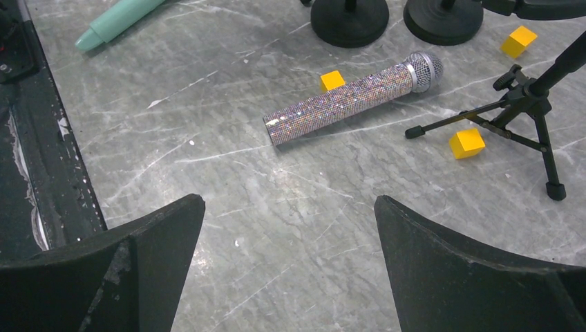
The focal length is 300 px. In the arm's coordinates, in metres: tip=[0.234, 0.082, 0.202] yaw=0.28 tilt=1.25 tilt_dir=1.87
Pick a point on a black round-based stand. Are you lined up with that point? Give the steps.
Black round-based stand: at (348, 23)
Going straight down, the gripper lands at: (304, 248)
Offset right in the image ~ 0.067 m
Offset up in the image ~ 0.308 m
Image right, in the arm's axes = (cos(yaw), sin(yaw)) = (cos(0.28), sin(0.28)) = (0.961, 0.276)
Image up, in the arm's axes = (-sin(yaw), cos(yaw)) = (-0.276, 0.961)
Move = offset right * image right + offset up * image up = 0.067 * (0.961, 0.276) + 0.308 * (-0.276, 0.961) = (-0.021, 0.314) m
New position = tip + move = (0.234, 0.082) + (-0.021, 0.314) = (0.213, 0.396) m
Length of the move = sqrt((-0.021)**2 + 0.314**2) = 0.315 m
Lined up (within 0.02 m)? 0.315 >= 0.02, so no
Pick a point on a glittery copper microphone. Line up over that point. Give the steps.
Glittery copper microphone: at (410, 77)
Going straight down, the gripper lands at: (304, 248)
Offset right in the image ~ 0.131 m
Offset up in the image ~ 0.192 m
Image right, in the arm's axes = (cos(yaw), sin(yaw)) = (cos(0.28), sin(0.28)) = (0.961, 0.276)
Image up, in the arm's axes = (-sin(yaw), cos(yaw)) = (-0.276, 0.961)
Move = offset right * image right + offset up * image up = 0.131 * (0.961, 0.276) + 0.192 * (-0.276, 0.961) = (0.073, 0.221) m
New position = tip + move = (0.234, 0.082) + (0.073, 0.221) = (0.307, 0.303) m
Length of the move = sqrt(0.073**2 + 0.221**2) = 0.233 m
Already lined up (within 0.02 m)? 0.233 >= 0.02, so no
